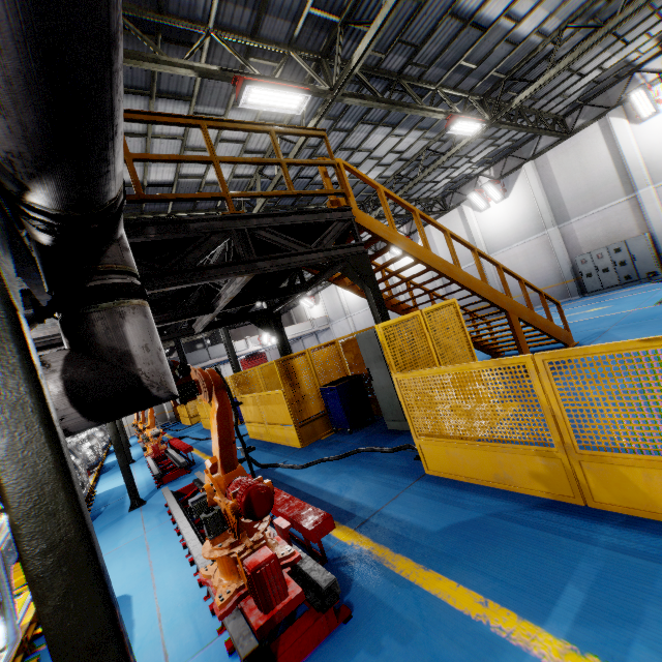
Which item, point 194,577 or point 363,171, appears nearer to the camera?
point 194,577

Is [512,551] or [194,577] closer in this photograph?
[512,551]

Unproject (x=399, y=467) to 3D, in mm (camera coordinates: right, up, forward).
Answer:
(1092, -2159, 5254)

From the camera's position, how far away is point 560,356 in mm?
2947

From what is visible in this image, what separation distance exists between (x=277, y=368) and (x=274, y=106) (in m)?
6.06

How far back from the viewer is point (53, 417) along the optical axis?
4.33 ft

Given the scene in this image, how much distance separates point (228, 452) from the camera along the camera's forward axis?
140 inches

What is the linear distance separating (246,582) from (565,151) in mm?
22307

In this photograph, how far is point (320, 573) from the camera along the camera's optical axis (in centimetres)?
286

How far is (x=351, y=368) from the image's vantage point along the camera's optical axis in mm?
9086

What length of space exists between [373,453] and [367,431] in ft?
4.65

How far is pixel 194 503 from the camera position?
333cm

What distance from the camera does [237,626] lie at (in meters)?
2.58

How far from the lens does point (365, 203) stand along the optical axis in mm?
18906

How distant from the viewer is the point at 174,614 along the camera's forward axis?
11.8ft

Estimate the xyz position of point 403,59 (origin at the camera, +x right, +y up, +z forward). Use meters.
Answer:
(2.09, 7.79, 9.50)

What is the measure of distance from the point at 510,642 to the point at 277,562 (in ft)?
5.60

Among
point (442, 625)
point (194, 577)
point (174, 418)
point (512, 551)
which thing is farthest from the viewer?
point (174, 418)

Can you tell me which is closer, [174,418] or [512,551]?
[512,551]

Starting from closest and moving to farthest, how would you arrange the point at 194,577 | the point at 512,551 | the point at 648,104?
1. the point at 512,551
2. the point at 194,577
3. the point at 648,104

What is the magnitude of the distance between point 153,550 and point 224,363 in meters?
38.5

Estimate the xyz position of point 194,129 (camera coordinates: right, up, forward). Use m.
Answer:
(-3.87, 5.73, 9.42)

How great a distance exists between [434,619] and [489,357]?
9.68 m
